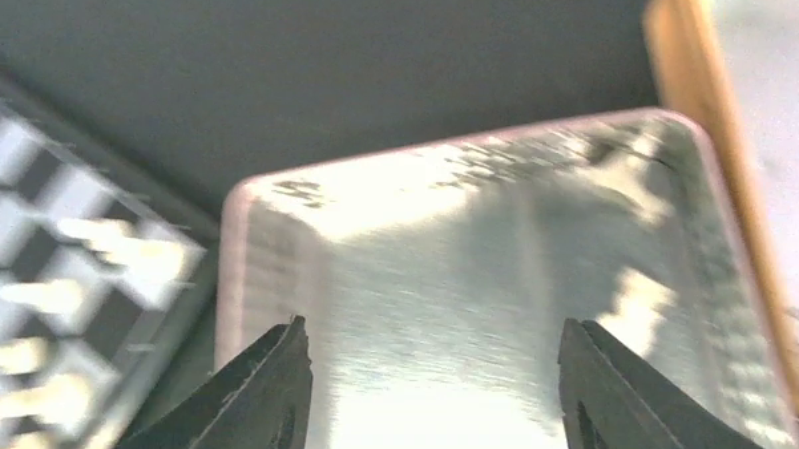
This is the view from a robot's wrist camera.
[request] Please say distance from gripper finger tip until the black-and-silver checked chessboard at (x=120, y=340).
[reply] 198 mm.
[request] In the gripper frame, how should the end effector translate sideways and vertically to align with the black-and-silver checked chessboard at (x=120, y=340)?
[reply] 139 mm left, 98 mm down.
